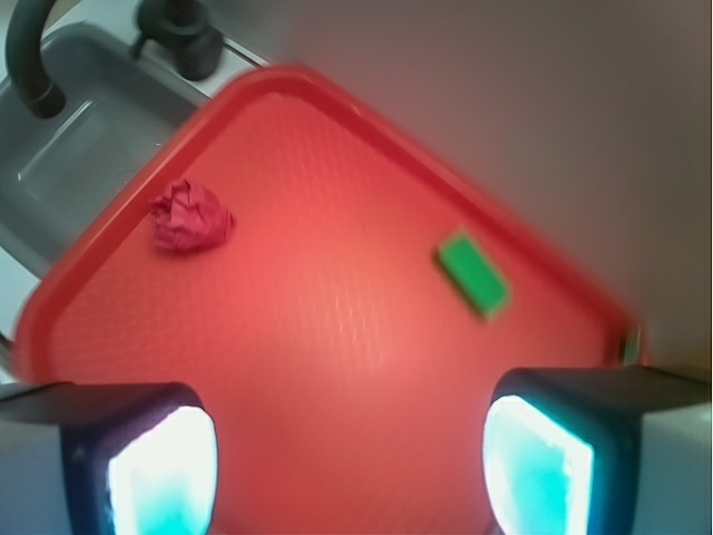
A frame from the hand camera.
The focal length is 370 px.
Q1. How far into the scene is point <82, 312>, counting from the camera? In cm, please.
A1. Depth: 23.8 centimetres.

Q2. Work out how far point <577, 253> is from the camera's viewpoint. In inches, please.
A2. Its depth is about 11.2 inches.

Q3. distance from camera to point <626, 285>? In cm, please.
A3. Point <626, 285> sits about 28.1 centimetres away.

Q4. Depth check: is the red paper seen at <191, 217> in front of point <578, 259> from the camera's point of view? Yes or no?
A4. yes

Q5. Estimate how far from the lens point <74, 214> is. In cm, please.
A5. It's 26.1 centimetres away.

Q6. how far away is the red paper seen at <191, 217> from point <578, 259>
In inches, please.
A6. Estimated: 11.5 inches.

